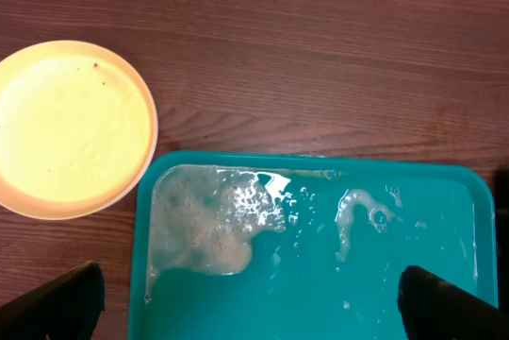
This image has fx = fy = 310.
The side of the gripper that the pale yellow plate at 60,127 is on is the left.
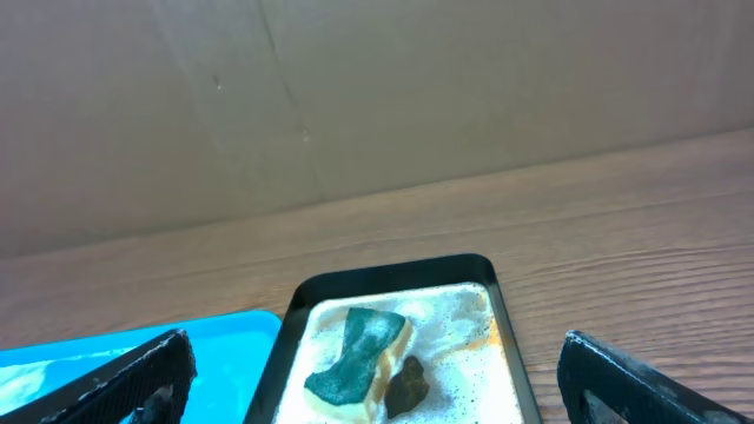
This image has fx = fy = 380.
The side of the gripper that the green sponge at 355,355 is on is the left.
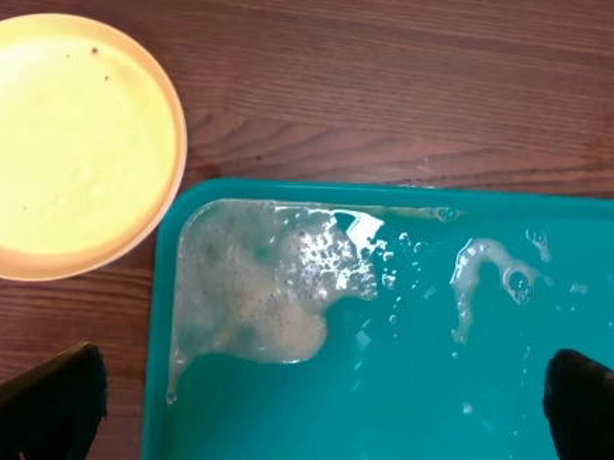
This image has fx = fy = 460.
The side of the gripper that the plates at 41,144 is on is the left.
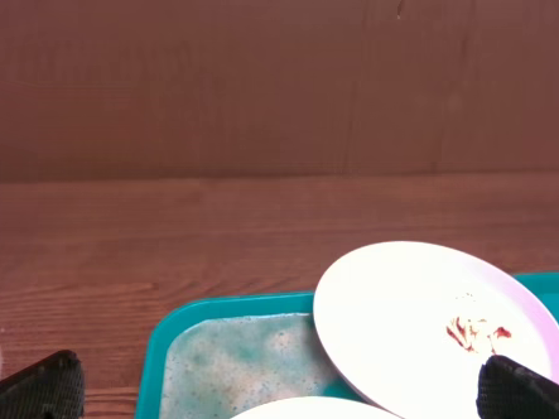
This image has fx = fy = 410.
The side of the gripper that the back plate at 430,330 is on is the right.
